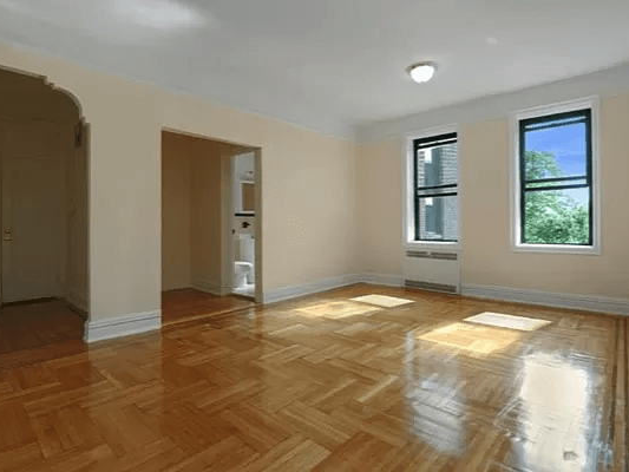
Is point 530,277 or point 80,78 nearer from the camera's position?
point 80,78

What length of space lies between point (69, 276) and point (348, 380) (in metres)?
4.24

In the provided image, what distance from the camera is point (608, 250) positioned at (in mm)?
3884

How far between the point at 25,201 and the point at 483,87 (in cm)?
590

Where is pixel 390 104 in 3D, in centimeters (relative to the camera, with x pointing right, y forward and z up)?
(104, 502, 180)

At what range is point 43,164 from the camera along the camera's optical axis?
499 centimetres

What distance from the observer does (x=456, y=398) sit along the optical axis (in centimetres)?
202

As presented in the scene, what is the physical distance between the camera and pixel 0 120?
468cm

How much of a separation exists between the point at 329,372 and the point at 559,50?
3.60m

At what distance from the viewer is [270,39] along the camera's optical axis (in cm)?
323

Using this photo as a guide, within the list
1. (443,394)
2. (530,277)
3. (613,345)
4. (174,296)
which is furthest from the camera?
(174,296)

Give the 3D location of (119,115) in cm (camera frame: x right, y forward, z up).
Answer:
(-174, 338, 109)

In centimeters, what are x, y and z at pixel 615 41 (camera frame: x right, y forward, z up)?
(272, 324, 175)

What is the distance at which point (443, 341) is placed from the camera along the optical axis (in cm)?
304

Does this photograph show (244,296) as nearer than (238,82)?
No

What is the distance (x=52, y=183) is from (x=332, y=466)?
533cm

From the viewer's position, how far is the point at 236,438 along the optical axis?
1.68 meters

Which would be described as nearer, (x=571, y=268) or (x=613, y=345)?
(x=613, y=345)

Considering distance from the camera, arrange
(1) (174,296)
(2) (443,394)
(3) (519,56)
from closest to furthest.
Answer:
(2) (443,394) → (3) (519,56) → (1) (174,296)

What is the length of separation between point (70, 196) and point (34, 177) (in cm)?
56

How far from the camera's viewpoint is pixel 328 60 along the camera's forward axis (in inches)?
145

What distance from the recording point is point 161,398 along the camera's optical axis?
2.11 m

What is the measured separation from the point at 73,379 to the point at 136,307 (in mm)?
1106
